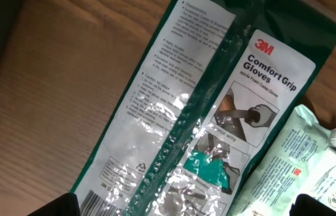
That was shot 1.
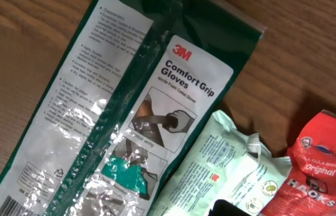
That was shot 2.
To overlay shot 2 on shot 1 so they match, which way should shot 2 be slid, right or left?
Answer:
right
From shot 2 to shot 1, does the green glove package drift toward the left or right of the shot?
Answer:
right
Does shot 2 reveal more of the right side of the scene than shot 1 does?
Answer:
yes
